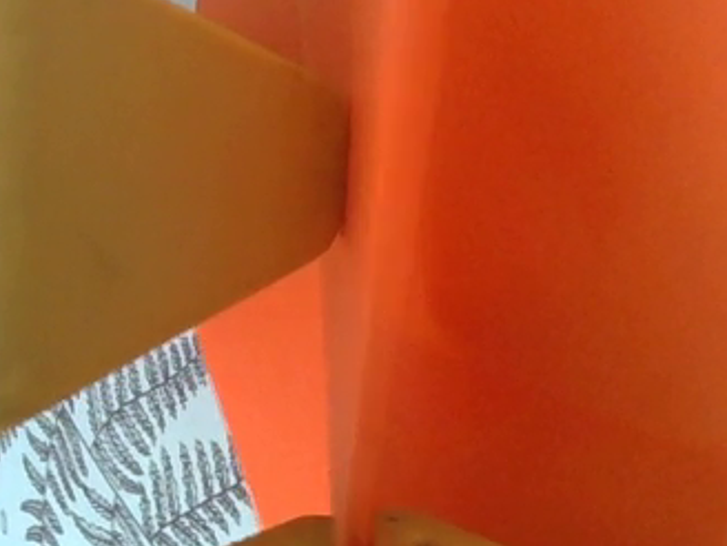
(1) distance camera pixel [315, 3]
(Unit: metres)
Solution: 0.119 metres.
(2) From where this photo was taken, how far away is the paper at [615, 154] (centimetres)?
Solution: 8.8 centimetres.
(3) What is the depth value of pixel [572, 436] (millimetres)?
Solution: 94 millimetres.
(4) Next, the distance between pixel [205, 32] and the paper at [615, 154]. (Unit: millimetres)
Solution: 44 millimetres.
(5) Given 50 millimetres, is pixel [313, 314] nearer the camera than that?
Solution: No.
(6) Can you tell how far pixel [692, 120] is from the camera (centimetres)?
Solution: 8.3 centimetres.
